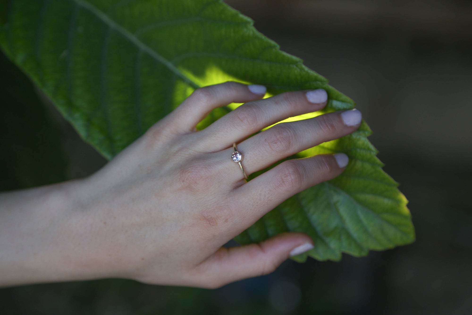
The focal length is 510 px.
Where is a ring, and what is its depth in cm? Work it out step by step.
Location: (238, 159)
Edges: (232, 144), (246, 179)
Size in pixels = √((246 - 232)² + (179 - 144)²) = 38 px
Physical size ≈ 1.8 cm
Depth = focal length · physical size / size in pixels = 510 · 1.8 / 38 = 24.2 cm
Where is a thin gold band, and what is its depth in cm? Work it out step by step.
Location: (239, 161)
Edges: (233, 143), (246, 179)
Size in pixels = √((246 - 233)² + (179 - 143)²) = 38 px
Physical size ≈ 1.8 cm
Depth = focal length · physical size / size in pixels = 510 · 1.8 / 38 = 24.2 cm
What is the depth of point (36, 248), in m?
0.256
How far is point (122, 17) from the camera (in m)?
0.263
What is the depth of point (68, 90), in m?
0.261
